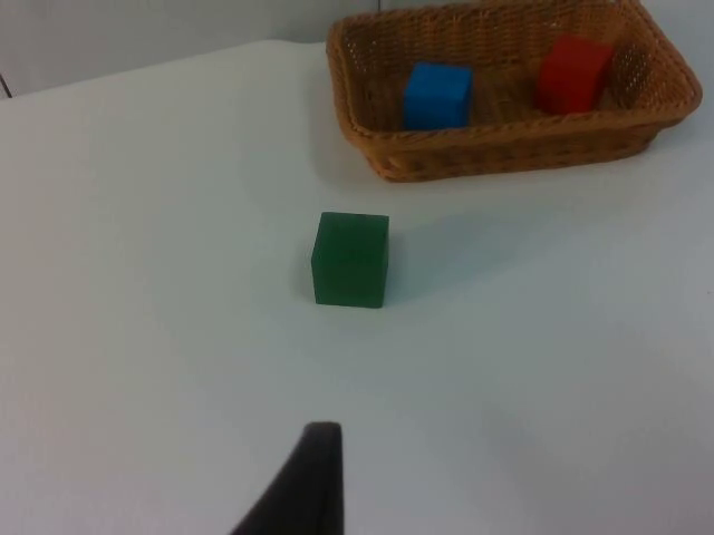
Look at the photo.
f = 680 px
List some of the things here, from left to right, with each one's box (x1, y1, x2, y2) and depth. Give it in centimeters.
green cube: [311, 213, 389, 309], 46.8 cm
brown wicker basket: [327, 0, 702, 182], 59.5 cm
blue cube: [404, 62, 473, 130], 56.1 cm
red cube: [536, 36, 615, 115], 58.5 cm

